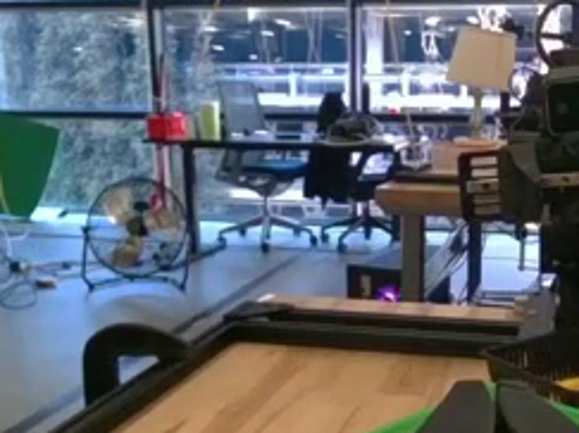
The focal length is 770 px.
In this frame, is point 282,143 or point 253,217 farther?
point 253,217

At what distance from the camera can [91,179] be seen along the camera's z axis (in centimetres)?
545.0

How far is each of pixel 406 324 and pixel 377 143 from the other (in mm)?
3740

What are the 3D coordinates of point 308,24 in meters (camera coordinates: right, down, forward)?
(0.141, -1.178, 4.947)

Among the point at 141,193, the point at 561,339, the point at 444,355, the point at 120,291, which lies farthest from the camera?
the point at 141,193

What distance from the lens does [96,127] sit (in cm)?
539.0

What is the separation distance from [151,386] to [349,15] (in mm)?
4419

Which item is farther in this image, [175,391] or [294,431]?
[175,391]

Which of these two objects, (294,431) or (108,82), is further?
(108,82)

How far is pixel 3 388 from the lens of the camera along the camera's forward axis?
3129mm

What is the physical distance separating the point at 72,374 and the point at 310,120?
2386mm

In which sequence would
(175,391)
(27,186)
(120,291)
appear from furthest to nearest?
(27,186) > (120,291) > (175,391)

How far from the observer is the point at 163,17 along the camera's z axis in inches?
206.75

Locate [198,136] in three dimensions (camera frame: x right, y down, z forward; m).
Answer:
(-0.530, -0.481, 4.990)

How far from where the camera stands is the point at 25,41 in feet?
18.205

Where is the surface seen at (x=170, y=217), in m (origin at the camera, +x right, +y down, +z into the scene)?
(-0.702, 0.018, 4.937)

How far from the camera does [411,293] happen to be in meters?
2.216

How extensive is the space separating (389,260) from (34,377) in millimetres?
1503

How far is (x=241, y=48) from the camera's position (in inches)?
201.26

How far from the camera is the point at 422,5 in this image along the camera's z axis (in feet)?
15.395

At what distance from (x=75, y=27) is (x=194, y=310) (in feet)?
7.727

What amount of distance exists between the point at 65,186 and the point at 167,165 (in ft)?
2.646

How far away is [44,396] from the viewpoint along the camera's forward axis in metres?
3.046
